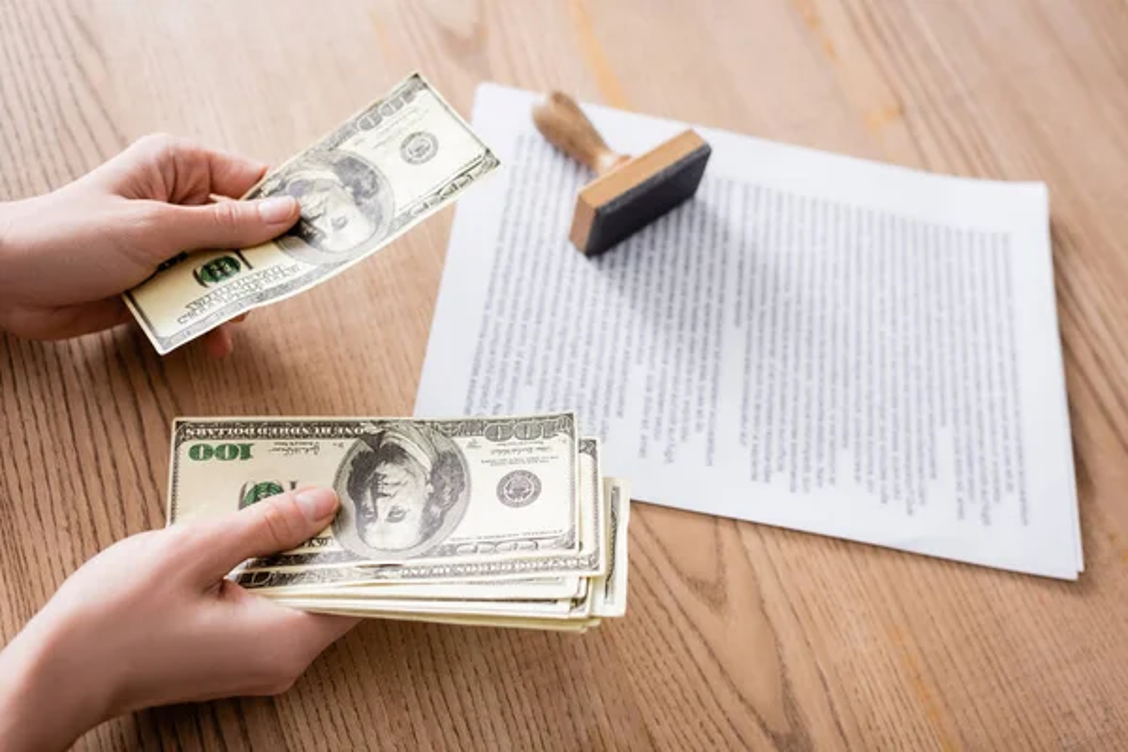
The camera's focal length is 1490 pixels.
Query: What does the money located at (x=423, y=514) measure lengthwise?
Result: 18 centimetres
